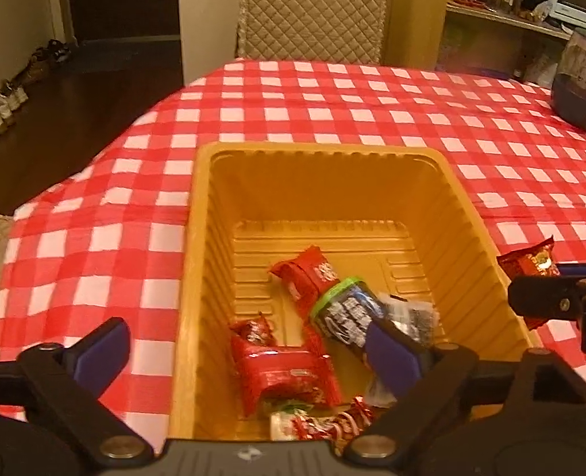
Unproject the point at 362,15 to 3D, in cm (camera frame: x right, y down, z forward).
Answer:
(21.5, -64.2, 111.8)

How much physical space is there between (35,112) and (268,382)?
235.3 cm

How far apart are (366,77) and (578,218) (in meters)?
0.38

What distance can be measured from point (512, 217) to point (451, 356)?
370 mm

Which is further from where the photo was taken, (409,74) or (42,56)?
(42,56)

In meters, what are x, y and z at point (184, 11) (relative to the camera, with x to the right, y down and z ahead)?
(-0.359, -0.777, 1.284)

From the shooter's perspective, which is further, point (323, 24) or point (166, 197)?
point (323, 24)

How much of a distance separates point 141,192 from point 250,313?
168 mm

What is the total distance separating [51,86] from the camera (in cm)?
220.5

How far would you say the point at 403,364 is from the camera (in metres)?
0.12

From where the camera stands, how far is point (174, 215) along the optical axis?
0.36 metres

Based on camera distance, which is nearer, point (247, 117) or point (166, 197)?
point (166, 197)

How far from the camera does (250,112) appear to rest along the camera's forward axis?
1.682ft

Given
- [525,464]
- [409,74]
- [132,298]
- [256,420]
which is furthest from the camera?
[409,74]

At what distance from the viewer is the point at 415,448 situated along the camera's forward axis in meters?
0.06

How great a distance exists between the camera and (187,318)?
22.3 cm

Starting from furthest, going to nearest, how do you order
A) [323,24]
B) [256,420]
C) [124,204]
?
1. [323,24]
2. [124,204]
3. [256,420]

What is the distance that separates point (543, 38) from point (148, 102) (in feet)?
6.12

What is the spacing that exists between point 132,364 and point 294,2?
1109 millimetres

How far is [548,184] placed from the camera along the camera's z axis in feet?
1.53

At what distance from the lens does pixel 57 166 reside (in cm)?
164.3

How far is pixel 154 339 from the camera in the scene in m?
0.28

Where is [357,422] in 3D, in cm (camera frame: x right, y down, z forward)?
(4.1, 11.1, 24.0)
